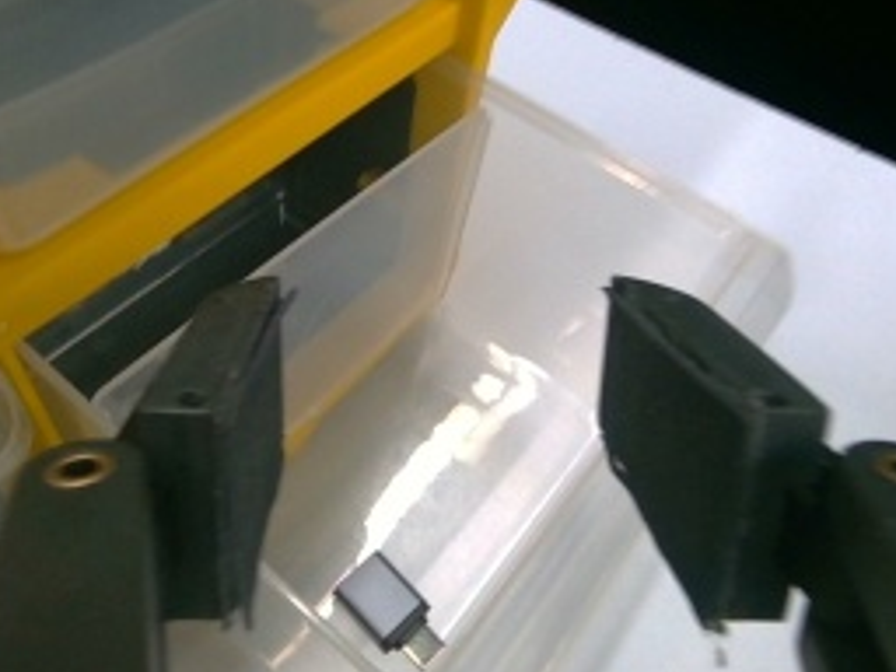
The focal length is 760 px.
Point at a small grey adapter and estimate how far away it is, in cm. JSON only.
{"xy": [386, 600], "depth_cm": 17.4}
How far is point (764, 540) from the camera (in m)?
0.07
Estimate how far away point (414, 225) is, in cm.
19.0
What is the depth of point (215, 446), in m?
0.07
